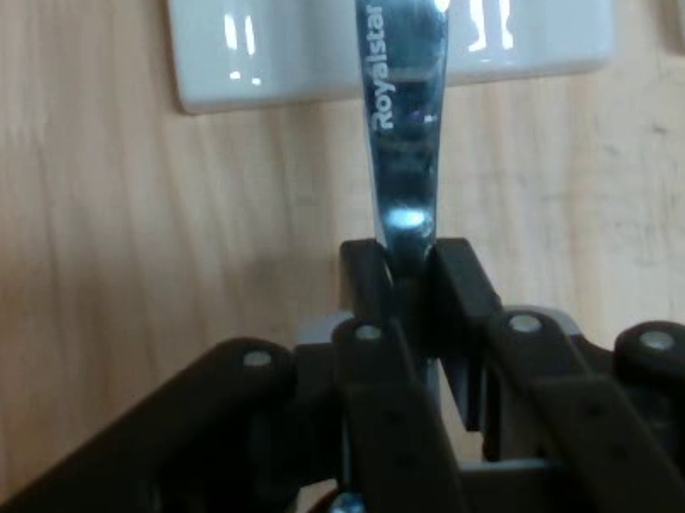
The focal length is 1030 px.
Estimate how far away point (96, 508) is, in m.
0.110
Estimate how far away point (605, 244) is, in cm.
24.4
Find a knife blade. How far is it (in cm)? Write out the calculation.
Position in the image: (401, 26)
Edges: (357, 23), (447, 20)
Size in the image = √((447 − 357)² + (23 − 20)²) = 90 px
Physical size ≈ 1.6 cm
Depth = focal length × physical size ÷ size in the image = 1030 × 1.6 ÷ 90 = 18.3 cm
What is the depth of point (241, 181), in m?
0.258
